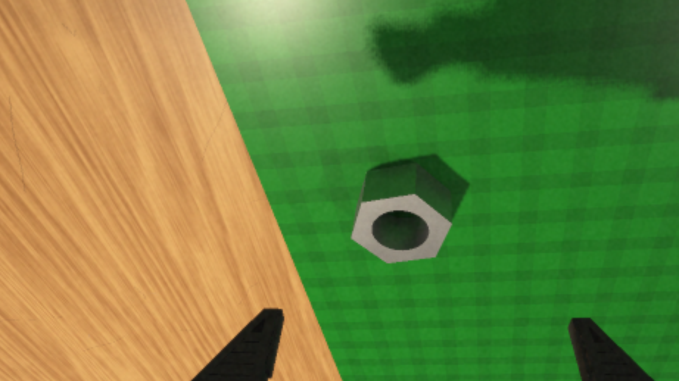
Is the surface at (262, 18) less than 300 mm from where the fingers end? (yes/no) yes
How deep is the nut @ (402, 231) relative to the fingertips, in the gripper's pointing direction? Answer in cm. 7.8 cm
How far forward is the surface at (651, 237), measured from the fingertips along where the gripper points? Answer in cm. 8.2 cm
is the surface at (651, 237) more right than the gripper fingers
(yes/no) yes
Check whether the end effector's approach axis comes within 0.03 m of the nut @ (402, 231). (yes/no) no
